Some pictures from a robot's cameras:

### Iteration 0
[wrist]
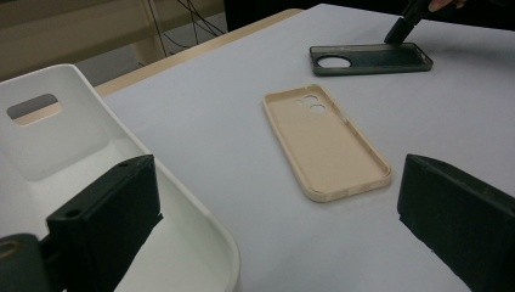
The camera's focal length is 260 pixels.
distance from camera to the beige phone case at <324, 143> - 28.2 centimeters
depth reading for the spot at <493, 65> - 36.5 centimeters

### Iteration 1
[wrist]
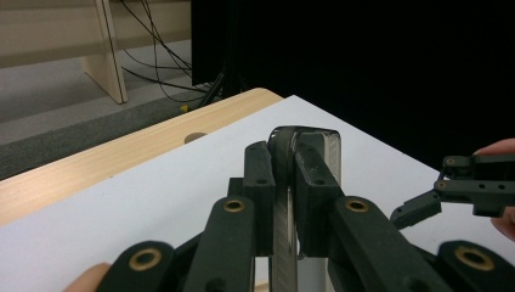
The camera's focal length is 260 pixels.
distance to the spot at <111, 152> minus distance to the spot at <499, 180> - 21.7 centimeters
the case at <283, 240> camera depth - 9.6 centimeters
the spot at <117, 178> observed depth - 34.3 centimeters
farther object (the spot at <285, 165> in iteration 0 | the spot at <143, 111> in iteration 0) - the spot at <143, 111> in iteration 0
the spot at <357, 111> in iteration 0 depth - 31.9 centimeters
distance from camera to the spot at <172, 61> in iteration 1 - 206.5 centimeters
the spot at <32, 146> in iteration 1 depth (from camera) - 126.0 centimeters
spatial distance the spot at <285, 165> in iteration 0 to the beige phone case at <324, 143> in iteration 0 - 5.2 centimeters
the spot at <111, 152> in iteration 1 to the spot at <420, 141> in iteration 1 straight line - 94.1 centimeters
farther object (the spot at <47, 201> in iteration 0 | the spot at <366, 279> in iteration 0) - the spot at <47, 201> in iteration 0
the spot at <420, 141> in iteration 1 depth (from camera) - 90.9 centimeters
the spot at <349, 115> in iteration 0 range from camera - 31.4 centimeters
